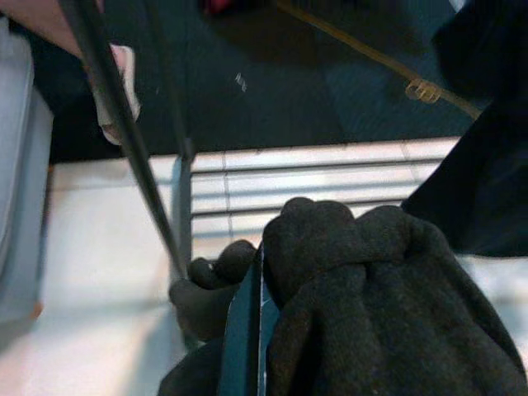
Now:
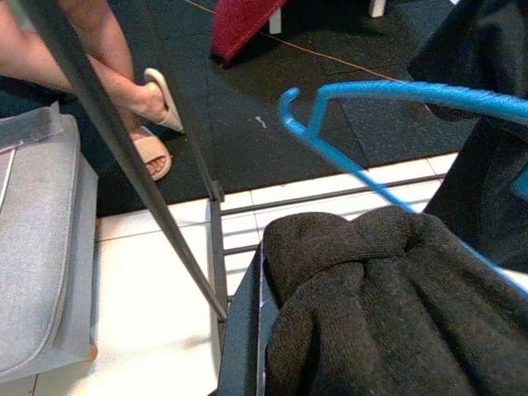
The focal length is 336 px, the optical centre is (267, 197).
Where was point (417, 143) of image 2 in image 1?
[395, 125]
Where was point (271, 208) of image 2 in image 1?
[244, 172]
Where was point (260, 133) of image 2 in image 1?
[239, 93]
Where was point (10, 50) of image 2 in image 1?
out of view
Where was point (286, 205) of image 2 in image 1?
[260, 172]
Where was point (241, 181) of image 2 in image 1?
[214, 141]
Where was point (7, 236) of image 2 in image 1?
out of view
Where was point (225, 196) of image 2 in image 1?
[196, 156]
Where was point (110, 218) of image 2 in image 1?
[66, 165]
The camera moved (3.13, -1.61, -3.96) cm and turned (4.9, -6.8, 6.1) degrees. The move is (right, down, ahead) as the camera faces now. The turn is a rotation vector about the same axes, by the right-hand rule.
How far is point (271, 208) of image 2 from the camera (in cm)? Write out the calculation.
Same point in image 1: (244, 172)
Lens distortion: small
Without the rotation = (244, 172) rotated by (-4.9, 6.8, -6.1) degrees = (283, 201)
Disparity in x = 283 - 271 = 12 px
Pixels from centre = 283 - 267 = 16 px
Depth = (focal length * move right - pixels from centre * move ahead) / disparity = (336 * 3.13 - 16 * (-3.96)) / 12 = (1051.68 - (-63.36)) / 12 = 1115.04 / 12 = 92.9 cm
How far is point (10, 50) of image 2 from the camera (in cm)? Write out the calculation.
Same point in image 1: out of view, so can't triangulate
Estimated depth: about 63.3 cm
